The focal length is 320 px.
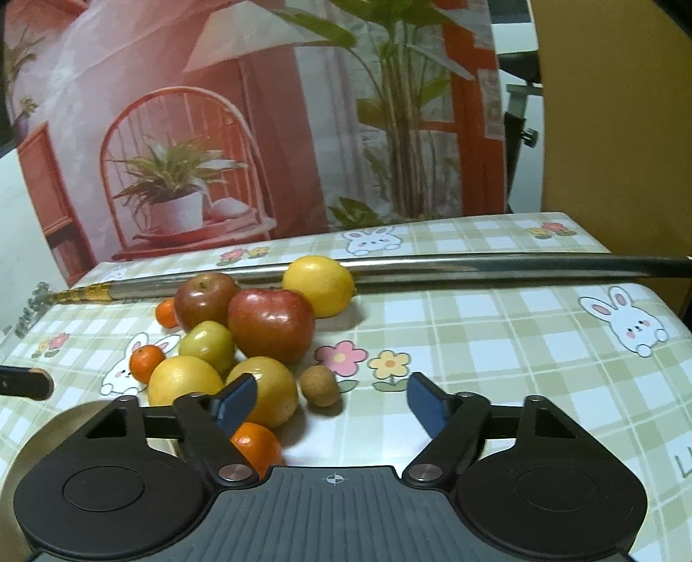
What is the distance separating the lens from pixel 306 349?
9.51 inches

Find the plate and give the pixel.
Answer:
(73, 415)

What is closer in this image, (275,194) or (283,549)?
(283,549)

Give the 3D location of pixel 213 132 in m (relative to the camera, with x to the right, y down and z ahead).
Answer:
(-0.239, -0.346, 0.557)

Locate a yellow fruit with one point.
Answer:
[270, 391]

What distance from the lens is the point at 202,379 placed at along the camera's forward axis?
7.53 inches

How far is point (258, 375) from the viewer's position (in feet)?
0.612

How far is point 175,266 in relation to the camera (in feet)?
1.551

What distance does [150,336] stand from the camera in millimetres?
318

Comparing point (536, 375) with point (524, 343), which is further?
point (524, 343)

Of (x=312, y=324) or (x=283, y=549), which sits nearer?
(x=283, y=549)

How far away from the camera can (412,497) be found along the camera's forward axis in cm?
5.1

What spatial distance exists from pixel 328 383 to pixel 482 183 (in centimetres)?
57.2

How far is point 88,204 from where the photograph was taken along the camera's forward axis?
63.2 centimetres

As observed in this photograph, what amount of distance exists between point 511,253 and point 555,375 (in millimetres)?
136

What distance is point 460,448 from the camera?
0.066 metres

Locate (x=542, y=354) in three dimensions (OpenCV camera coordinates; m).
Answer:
(0.160, 0.039, 0.207)

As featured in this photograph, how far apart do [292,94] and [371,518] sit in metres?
0.642

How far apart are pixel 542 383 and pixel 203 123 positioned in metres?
0.686
